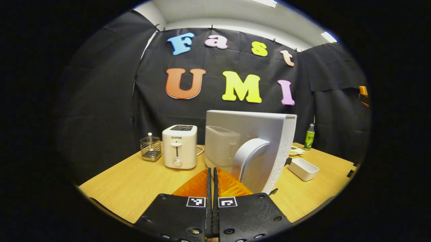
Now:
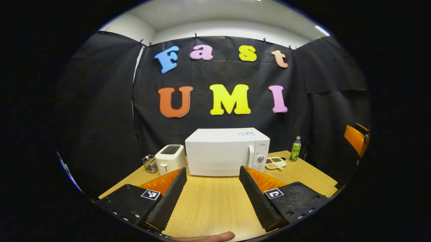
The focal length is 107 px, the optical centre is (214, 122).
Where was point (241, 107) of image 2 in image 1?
[253, 95]
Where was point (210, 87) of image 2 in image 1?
[224, 73]
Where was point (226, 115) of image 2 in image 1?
[237, 101]
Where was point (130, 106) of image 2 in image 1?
[131, 83]
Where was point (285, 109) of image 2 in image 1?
[292, 102]
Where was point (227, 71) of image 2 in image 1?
[239, 61]
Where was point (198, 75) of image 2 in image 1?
[211, 60]
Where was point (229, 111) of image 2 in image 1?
[241, 98]
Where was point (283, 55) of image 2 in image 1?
[290, 56]
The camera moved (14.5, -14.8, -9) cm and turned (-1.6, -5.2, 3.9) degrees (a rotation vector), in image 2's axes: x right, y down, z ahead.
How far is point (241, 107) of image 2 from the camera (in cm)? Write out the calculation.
In image 1: (253, 95)
Lens distortion: too large to triangulate
Depth ≈ 86.4 cm
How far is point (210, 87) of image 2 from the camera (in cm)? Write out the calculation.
In image 1: (224, 73)
Lens distortion: too large to triangulate
Depth ≈ 85.2 cm
